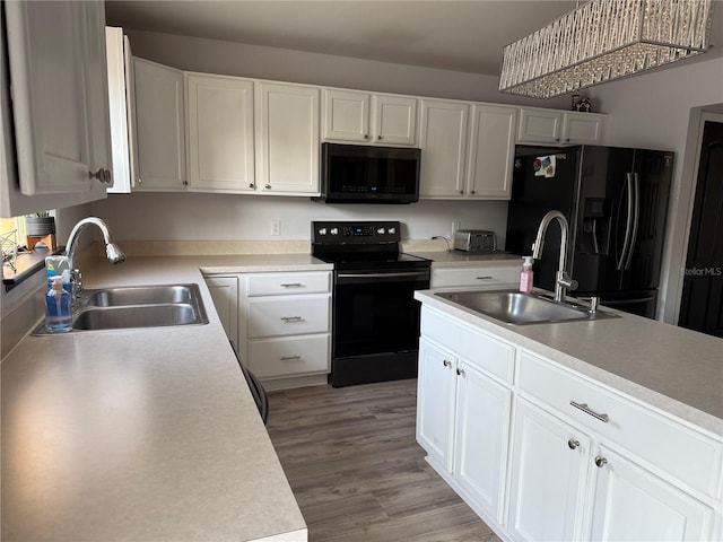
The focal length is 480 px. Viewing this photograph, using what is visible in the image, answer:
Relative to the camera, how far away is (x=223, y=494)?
744 millimetres

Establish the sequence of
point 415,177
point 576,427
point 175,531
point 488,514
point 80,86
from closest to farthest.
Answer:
point 175,531 → point 80,86 → point 576,427 → point 488,514 → point 415,177

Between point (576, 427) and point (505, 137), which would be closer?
point (576, 427)

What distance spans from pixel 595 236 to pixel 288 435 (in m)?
2.53

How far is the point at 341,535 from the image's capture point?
6.37 feet

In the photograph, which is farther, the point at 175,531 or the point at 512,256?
the point at 512,256

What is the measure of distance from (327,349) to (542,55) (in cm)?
222

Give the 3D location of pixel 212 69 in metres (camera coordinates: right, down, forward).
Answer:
(-1.04, -1.41, 3.38)

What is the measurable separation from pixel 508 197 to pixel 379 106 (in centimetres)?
133

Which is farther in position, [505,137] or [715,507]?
[505,137]

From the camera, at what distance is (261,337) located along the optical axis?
319cm

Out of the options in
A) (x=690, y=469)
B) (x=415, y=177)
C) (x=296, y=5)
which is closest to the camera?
(x=690, y=469)

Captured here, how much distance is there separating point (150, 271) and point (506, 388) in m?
2.00

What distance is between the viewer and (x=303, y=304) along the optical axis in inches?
127

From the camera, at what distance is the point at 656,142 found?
3.88 meters

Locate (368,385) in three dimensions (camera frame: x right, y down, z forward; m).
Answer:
(0.05, 0.82, 3.45)

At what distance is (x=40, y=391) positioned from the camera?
3.64 feet

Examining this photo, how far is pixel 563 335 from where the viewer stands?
1.67 meters

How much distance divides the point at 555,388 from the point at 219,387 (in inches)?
41.2

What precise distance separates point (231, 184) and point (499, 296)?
6.33 feet

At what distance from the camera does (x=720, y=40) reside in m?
3.11

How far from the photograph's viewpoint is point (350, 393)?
3326 millimetres

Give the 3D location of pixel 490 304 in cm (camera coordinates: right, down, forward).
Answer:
(62, 16, 231)
